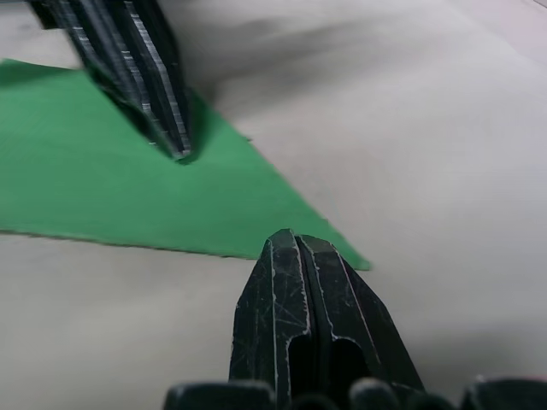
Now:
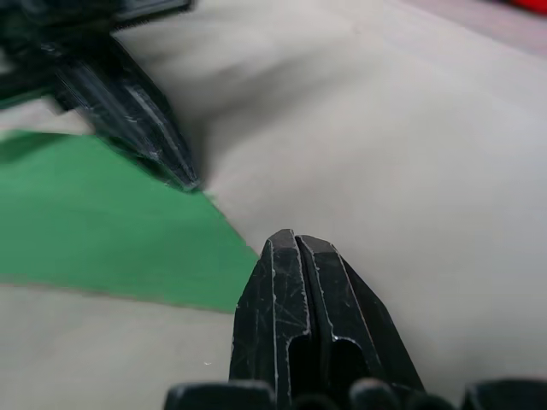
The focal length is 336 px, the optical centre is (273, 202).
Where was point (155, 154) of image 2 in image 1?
moved
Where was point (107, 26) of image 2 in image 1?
out of view
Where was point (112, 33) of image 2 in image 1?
out of view
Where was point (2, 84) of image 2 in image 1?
out of view
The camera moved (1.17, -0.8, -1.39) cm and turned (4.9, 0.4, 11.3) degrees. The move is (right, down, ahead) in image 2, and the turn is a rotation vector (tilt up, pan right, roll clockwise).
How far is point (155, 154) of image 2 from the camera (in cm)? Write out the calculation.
In image 1: it moved, so can't triangulate
Depth ≈ 12.8 cm
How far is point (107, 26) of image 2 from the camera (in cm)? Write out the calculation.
In image 1: out of view, so can't triangulate
Depth ≈ 13.7 cm
